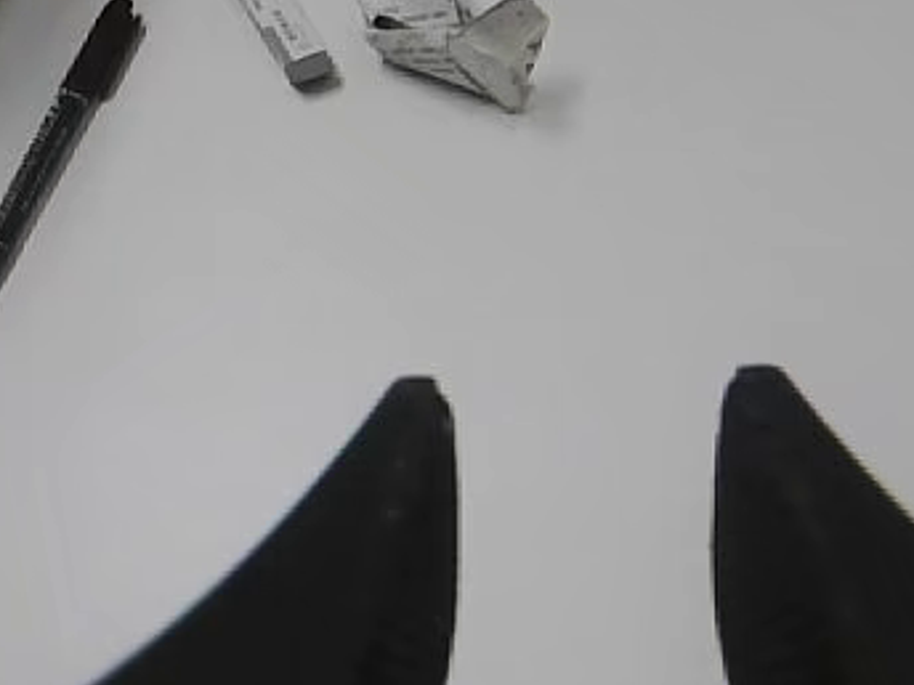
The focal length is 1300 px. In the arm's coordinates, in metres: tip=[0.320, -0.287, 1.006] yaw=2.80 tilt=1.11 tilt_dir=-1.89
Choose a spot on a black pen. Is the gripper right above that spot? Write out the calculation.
Black pen: at (89, 83)
Spot straight below the gripper: below the picture
Offset right in the picture ≈ -0.178 m
Offset up in the picture ≈ 0.262 m
Picture right, in the arm's axes = (cos(yaw), sin(yaw)) = (cos(2.80), sin(2.80)) = (-0.942, 0.335)
Picture up, in the arm's axes = (-sin(yaw), cos(yaw)) = (-0.335, -0.942)
Move = offset right × picture right + offset up × picture up = -0.178 × (-0.942, 0.335) + 0.262 × (-0.335, -0.942) = (0.080, -0.306) m
Goal = tip + move = (0.320, -0.287) + (0.080, -0.306) = (0.400, -0.593) m
Length of the move = √(0.080² + (-0.306)²) = 0.316 m
Lined up (within 0.02 m)? 0.316 ≥ 0.02, so no
